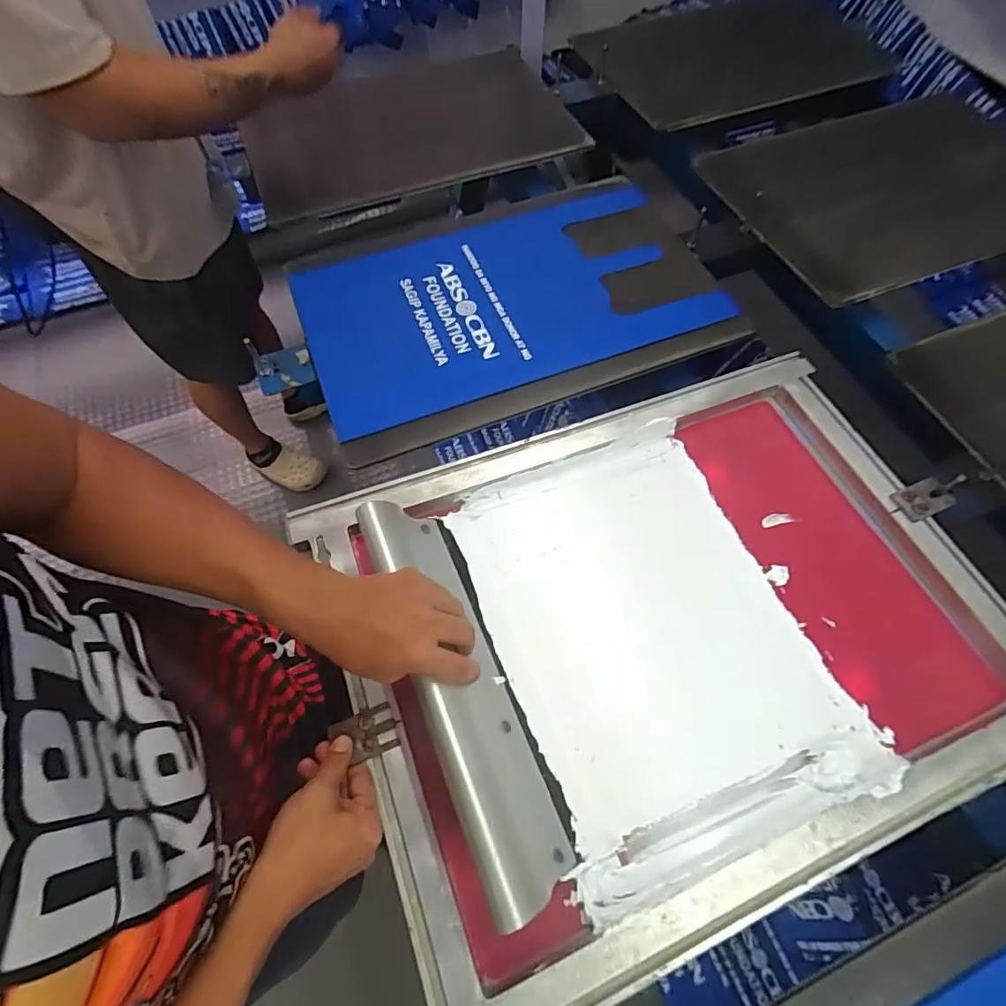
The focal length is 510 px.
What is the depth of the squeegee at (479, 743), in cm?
43.9
